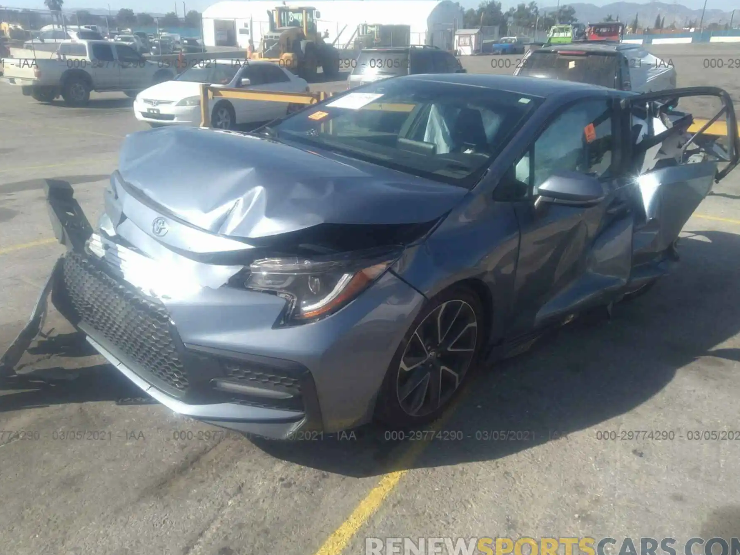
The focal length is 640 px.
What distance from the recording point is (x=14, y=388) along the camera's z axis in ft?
11.6

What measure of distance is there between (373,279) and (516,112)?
1.59 metres

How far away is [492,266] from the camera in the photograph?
3211 millimetres

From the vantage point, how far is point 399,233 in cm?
283

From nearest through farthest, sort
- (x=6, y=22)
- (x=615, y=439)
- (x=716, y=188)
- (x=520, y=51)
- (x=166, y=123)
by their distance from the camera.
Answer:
(x=615, y=439) → (x=716, y=188) → (x=166, y=123) → (x=6, y=22) → (x=520, y=51)

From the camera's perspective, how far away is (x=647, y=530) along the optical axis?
8.97 ft

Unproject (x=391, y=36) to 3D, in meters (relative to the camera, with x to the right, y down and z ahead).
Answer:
(1.32, -14.60, 39.11)

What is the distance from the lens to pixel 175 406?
9.10 ft

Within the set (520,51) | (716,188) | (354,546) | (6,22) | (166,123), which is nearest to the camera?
(354,546)

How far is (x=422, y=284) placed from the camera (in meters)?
2.83

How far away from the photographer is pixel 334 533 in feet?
8.65

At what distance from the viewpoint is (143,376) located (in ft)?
9.58

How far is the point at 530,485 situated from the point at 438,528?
54cm

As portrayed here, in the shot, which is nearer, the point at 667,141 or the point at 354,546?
the point at 354,546

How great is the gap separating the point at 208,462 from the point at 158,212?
3.88 feet

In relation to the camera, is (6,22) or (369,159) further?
(6,22)

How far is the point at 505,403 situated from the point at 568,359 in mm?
804

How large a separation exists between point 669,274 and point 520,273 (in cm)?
262

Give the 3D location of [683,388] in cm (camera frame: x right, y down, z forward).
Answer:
(191, 67, 388)

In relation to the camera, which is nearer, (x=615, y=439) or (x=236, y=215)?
(x=236, y=215)

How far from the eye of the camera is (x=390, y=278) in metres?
2.74

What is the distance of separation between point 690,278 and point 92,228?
4.91 metres

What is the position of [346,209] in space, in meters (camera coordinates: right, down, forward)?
(-0.10, -0.29, 2.71)
